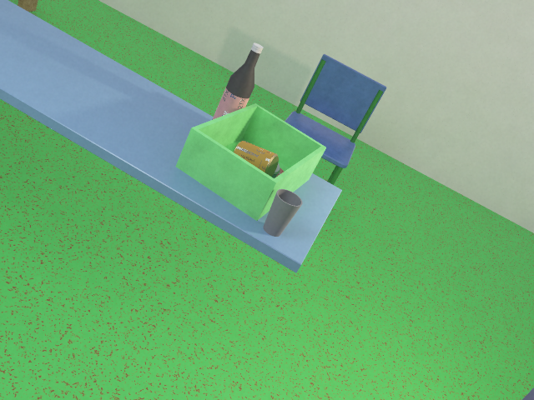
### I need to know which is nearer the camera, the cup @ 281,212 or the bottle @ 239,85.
the cup

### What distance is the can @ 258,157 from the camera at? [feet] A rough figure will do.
5ft

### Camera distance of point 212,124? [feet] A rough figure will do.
5ft

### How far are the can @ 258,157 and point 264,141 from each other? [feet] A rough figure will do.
1ft

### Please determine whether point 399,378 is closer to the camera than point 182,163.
nope

